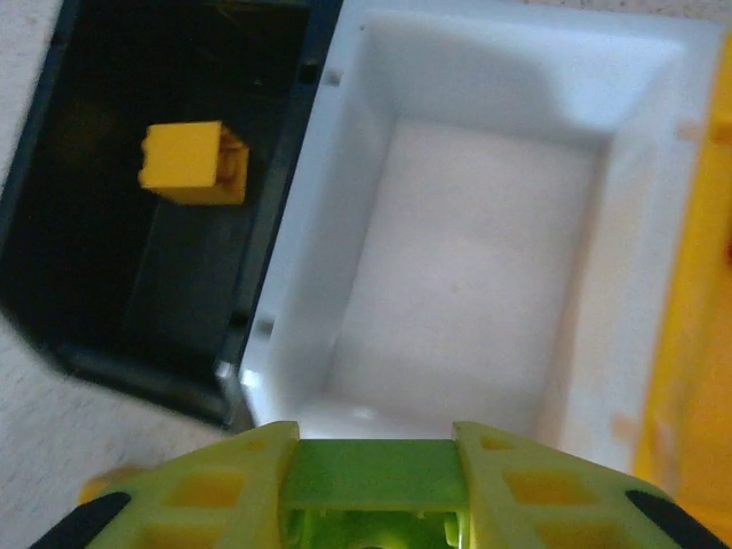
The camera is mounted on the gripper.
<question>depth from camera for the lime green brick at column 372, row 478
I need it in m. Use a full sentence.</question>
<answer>The camera sees the lime green brick at column 372, row 478 at a depth of 0.073 meters.</answer>
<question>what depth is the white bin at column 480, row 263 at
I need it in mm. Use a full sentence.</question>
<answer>From the viewpoint of this photo, the white bin at column 480, row 263 is 212 millimeters away.</answer>
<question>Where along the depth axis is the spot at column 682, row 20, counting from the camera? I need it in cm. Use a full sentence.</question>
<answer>The range from the camera to the spot at column 682, row 20 is 13.4 centimeters.</answer>
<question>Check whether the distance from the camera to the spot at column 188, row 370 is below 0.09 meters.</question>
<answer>nope</answer>
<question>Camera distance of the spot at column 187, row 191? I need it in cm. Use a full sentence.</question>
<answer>The spot at column 187, row 191 is at a depth of 22.0 centimeters.</answer>
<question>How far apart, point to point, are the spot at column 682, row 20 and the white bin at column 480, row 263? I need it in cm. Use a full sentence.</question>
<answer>Going straight from the spot at column 682, row 20 to the white bin at column 480, row 263 covers 11.3 centimeters.</answer>
